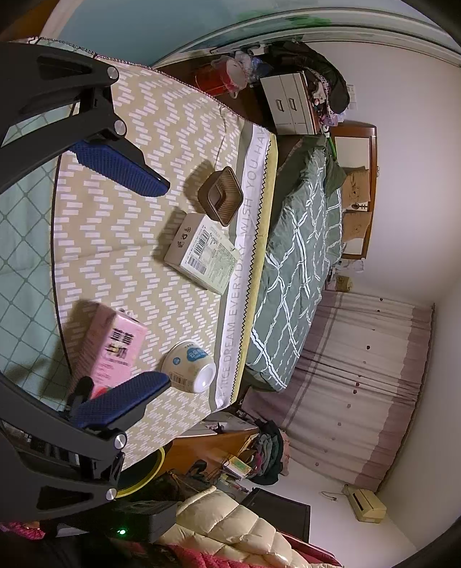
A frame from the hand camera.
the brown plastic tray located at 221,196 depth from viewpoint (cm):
32.4
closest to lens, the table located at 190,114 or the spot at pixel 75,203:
spot at pixel 75,203
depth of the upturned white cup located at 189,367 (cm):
31.0
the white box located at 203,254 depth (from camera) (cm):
28.2
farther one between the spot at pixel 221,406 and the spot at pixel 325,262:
spot at pixel 325,262
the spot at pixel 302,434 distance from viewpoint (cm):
239.3
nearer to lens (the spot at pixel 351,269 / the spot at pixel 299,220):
spot at pixel 299,220
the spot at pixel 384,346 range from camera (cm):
264.5
